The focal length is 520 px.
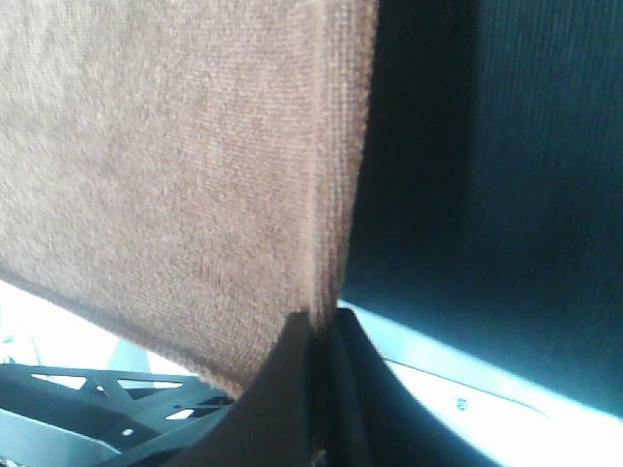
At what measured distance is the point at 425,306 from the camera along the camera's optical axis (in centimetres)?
15.1

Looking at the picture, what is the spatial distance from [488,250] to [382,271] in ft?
0.106

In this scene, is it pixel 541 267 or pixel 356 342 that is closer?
pixel 356 342

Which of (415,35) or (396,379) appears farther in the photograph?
(415,35)

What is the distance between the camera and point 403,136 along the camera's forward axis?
137 millimetres

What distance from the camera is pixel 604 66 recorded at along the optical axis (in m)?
0.104

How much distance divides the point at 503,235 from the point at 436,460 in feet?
0.255

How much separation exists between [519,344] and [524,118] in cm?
6.1

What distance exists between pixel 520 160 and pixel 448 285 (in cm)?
4.0

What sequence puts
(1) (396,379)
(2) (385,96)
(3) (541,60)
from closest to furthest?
(1) (396,379), (3) (541,60), (2) (385,96)

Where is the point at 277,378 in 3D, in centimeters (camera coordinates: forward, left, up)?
(8.8, 0.6, -2.4)

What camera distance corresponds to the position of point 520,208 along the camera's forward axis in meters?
0.125

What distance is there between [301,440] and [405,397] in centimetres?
2.0

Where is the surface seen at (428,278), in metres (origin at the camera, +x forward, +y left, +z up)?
(0.147, -0.033, -0.013)

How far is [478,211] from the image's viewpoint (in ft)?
0.432

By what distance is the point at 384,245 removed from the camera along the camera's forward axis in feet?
0.501

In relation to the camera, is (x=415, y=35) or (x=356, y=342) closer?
(x=356, y=342)

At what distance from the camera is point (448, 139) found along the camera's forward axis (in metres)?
0.129

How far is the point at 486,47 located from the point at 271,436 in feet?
0.306

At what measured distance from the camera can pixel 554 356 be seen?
0.135m

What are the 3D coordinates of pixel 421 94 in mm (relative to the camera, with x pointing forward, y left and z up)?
(129, -28, 35)

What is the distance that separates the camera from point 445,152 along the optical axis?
13.1 cm

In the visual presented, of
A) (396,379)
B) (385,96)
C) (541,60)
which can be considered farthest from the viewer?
(385,96)
